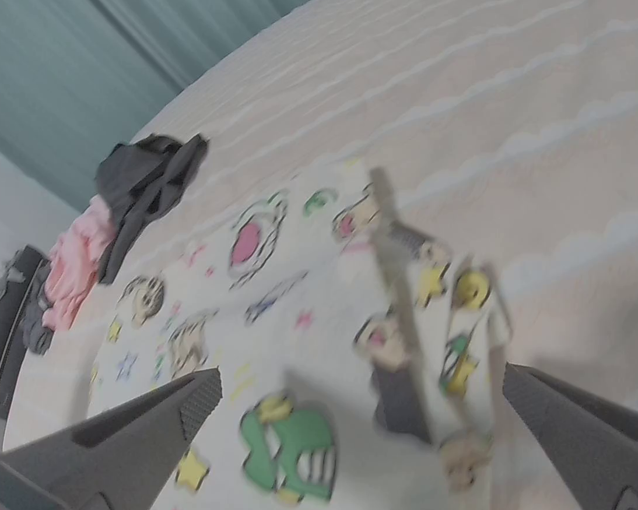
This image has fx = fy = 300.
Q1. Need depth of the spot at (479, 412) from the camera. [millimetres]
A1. 100

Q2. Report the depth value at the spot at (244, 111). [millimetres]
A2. 455

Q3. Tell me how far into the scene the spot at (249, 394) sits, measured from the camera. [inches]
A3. 4.9

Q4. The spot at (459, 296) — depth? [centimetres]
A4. 12.1

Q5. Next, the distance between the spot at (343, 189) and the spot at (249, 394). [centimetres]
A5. 12.3

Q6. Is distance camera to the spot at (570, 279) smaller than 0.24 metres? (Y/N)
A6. Y.

